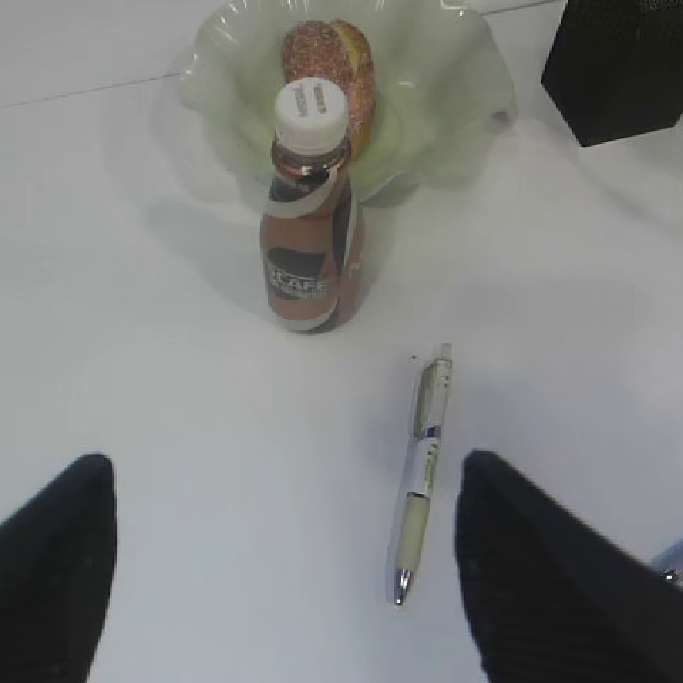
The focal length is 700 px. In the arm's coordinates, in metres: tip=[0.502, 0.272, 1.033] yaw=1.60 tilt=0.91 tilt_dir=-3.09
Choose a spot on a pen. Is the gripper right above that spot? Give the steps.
Pen: pixel (431, 399)
Where the gripper would land: (290, 655)
Offset right in the picture: about 0.081 m
Offset up in the picture: about 0.129 m
Picture right, in the arm's axes = (cos(yaw), sin(yaw)) = (cos(1.60), sin(1.60)) = (-0.029, 1.000)
Picture up, in the arm's axes = (-sin(yaw), cos(yaw)) = (-1.000, -0.029)
Move = offset right * picture right + offset up * picture up = 0.081 * (-0.029, 1.000) + 0.129 * (-1.000, -0.029) = (-0.131, 0.077) m
New position = tip + move = (0.502, 0.272) + (-0.131, 0.077) = (0.371, 0.349) m
Distance to move = sqrt((-0.131)^2 + 0.077^2) = 0.152 m
Lined up (within 0.02 m)? 0.152 >= 0.02, so no
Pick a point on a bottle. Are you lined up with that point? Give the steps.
Bottle: pixel (310, 238)
Where the gripper would land: (290, 655)
Offset right in the picture: about 0.012 m
Offset up in the picture: about 0.177 m
Picture right, in the arm's axes = (cos(yaw), sin(yaw)) = (cos(1.60), sin(1.60)) = (-0.029, 1.000)
Picture up, in the arm's axes = (-sin(yaw), cos(yaw)) = (-1.000, -0.029)
Move = offset right * picture right + offset up * picture up = 0.012 * (-0.029, 1.000) + 0.177 * (-1.000, -0.029) = (-0.177, 0.007) m
New position = tip + move = (0.502, 0.272) + (-0.177, 0.007) = (0.325, 0.279) m
Distance to move = sqrt((-0.177)^2 + 0.007^2) = 0.177 m
Lined up (within 0.02 m)? 0.177 >= 0.02, so no
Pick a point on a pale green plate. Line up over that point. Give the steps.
Pale green plate: pixel (444, 84)
Where the gripper would land: (290, 655)
Offset right in the picture: about 0.112 m
Offset up in the picture: about 0.364 m
Picture right, in the arm's axes = (cos(yaw), sin(yaw)) = (cos(1.60), sin(1.60)) = (-0.029, 1.000)
Picture up, in the arm's axes = (-sin(yaw), cos(yaw)) = (-1.000, -0.029)
Move = offset right * picture right + offset up * picture up = 0.112 * (-0.029, 1.000) + 0.364 * (-1.000, -0.029) = (-0.367, 0.101) m
New position = tip + move = (0.502, 0.272) + (-0.367, 0.101) = (0.135, 0.373) m
Distance to move = sqrt((-0.367)^2 + 0.101^2) = 0.381 m
Lined up already (within 0.02 m)? 0.381 >= 0.02, so no
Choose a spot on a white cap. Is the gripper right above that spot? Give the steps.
White cap: pixel (310, 106)
Where the gripper would land: (290, 655)
Offset right in the picture: about 0.011 m
Offset up in the picture: about 0.196 m
Picture right, in the arm's axes = (cos(yaw), sin(yaw)) = (cos(1.60), sin(1.60)) = (-0.029, 1.000)
Picture up, in the arm's axes = (-sin(yaw), cos(yaw)) = (-1.000, -0.029)
Move = offset right * picture right + offset up * picture up = 0.011 * (-0.029, 1.000) + 0.196 * (-1.000, -0.029) = (-0.196, 0.005) m
New position = tip + move = (0.502, 0.272) + (-0.196, 0.005) = (0.306, 0.277) m
Distance to move = sqrt((-0.196)^2 + 0.005^2) = 0.196 m
Lined up (within 0.02 m)? 0.196 >= 0.02, so no
